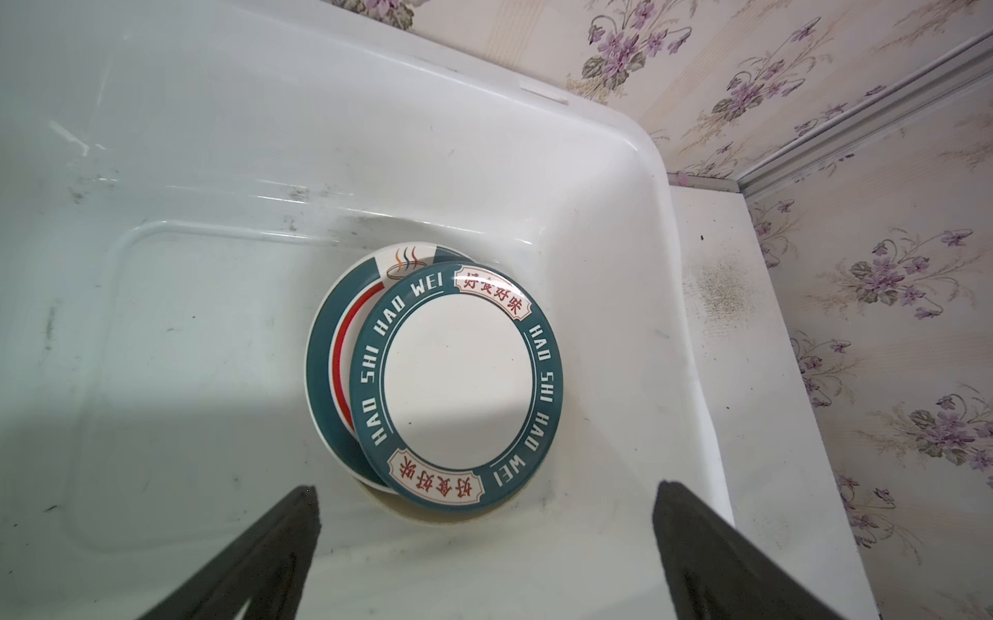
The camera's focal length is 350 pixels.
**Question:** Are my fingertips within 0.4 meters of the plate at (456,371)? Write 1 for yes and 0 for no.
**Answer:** 1

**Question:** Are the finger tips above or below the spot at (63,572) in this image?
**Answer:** above

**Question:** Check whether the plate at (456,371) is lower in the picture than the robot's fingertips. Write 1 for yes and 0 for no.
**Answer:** 0

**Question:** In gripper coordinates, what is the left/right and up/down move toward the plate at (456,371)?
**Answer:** 0.029 meters to the left, then 0.092 meters down

